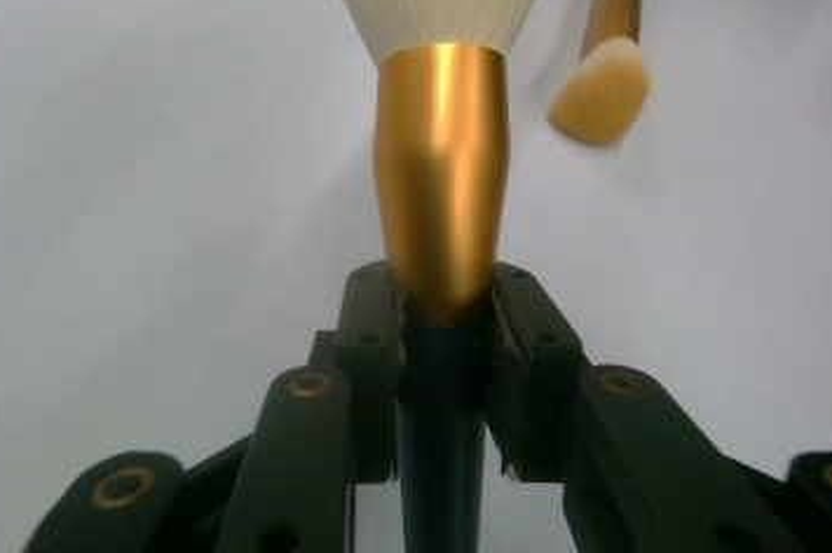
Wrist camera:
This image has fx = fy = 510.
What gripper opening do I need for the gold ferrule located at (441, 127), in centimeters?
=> Around 2.0 centimeters
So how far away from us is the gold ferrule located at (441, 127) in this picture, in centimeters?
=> Around 7.1 centimeters
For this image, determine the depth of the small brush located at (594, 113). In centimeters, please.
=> Around 18.0 centimeters
